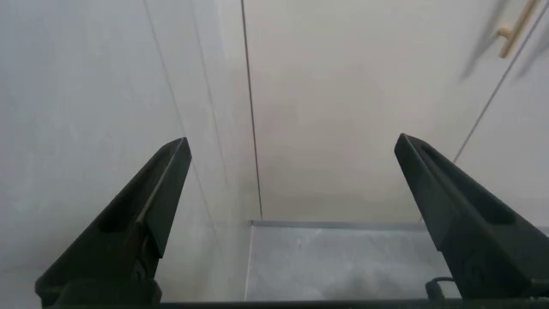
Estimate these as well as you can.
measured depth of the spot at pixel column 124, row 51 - 17 centimetres
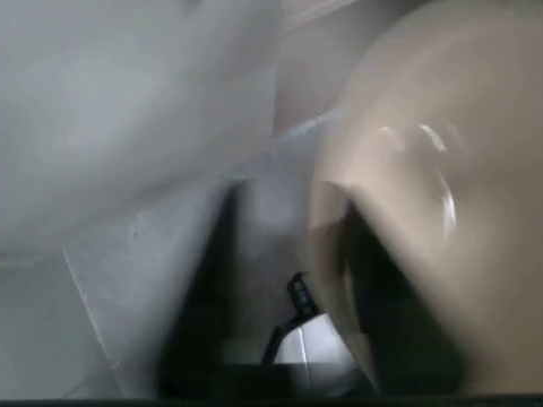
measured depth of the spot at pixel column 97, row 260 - 66 centimetres
